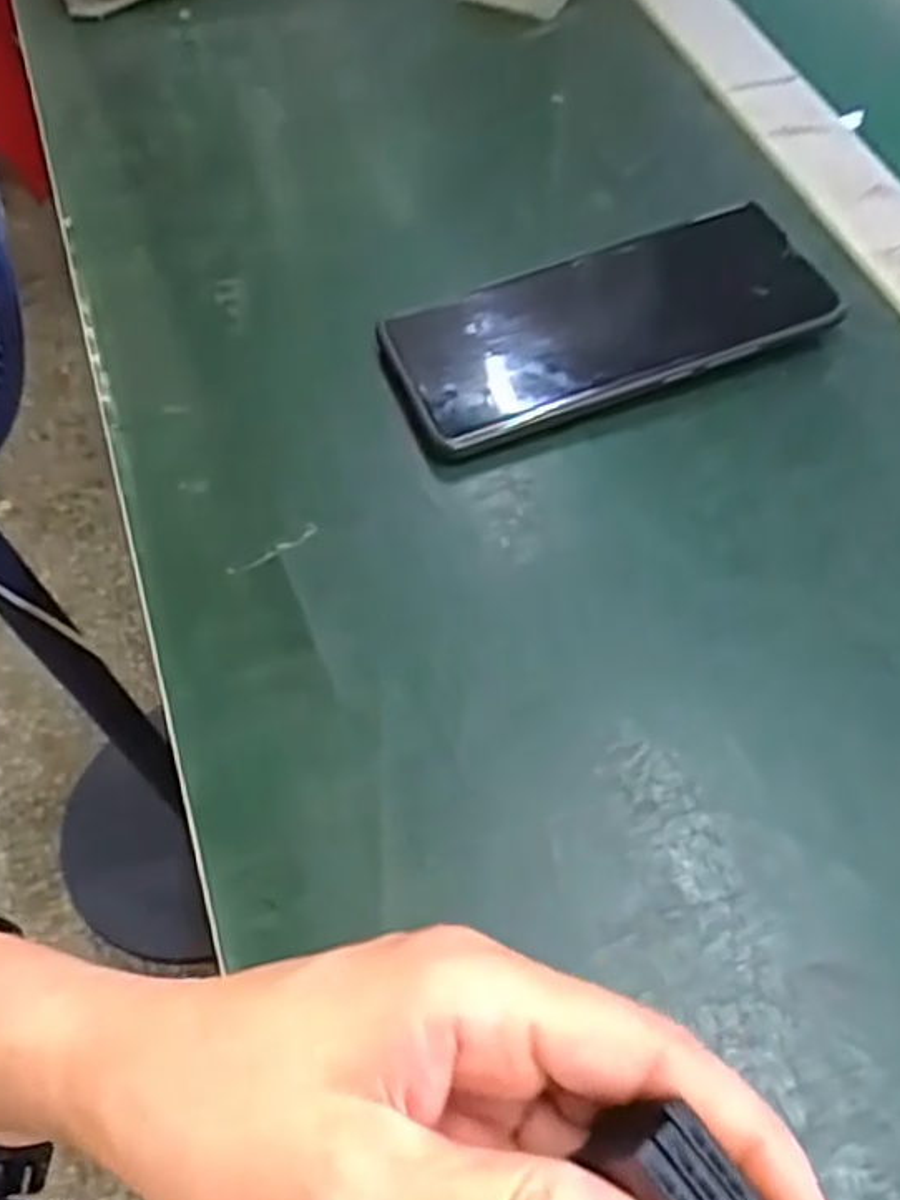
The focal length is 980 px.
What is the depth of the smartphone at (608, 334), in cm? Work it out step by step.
Opposite edges: (396, 396), (809, 260)
Real span across the line of sight ≈ 16.6 cm
Span in the image = √((809 - 396)² + (396 - 260)²) = 435 px
Depth = focal length · real span / span in the image = 980 · 16.6 / 435 = 37.4 cm
